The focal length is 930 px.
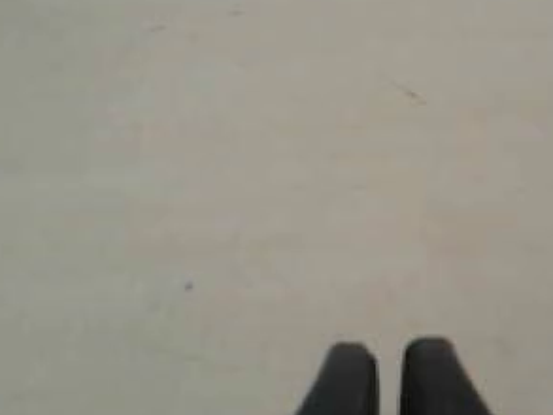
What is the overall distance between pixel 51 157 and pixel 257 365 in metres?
0.196

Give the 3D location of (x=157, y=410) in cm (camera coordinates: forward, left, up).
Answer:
(34.9, 4.2, -7.3)

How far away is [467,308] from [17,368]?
17.5 cm

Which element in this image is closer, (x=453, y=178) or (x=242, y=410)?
(x=242, y=410)

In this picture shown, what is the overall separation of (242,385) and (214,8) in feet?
1.041

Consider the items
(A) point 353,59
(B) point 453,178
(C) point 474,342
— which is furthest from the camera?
(A) point 353,59

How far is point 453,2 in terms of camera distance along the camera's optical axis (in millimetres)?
545

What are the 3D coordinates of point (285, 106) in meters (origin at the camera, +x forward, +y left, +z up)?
(0.492, -0.005, 0.053)

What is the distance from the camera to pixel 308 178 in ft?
1.437

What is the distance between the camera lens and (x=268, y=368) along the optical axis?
0.352 metres

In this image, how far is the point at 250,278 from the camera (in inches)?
15.45

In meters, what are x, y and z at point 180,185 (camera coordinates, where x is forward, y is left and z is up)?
(0.455, 0.045, 0.011)

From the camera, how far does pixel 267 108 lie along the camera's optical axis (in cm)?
49.4

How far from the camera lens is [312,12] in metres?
0.572

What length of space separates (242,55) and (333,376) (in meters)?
0.451

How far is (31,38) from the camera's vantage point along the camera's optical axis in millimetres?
613

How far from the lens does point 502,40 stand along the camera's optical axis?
0.501 m

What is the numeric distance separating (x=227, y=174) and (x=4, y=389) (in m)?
0.140

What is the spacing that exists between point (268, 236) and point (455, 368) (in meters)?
0.308

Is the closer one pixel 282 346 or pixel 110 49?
pixel 282 346

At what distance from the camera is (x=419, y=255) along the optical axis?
0.382 meters

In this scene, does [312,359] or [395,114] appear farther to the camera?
[395,114]

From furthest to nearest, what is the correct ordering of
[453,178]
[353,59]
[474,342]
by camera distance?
[353,59] → [453,178] → [474,342]
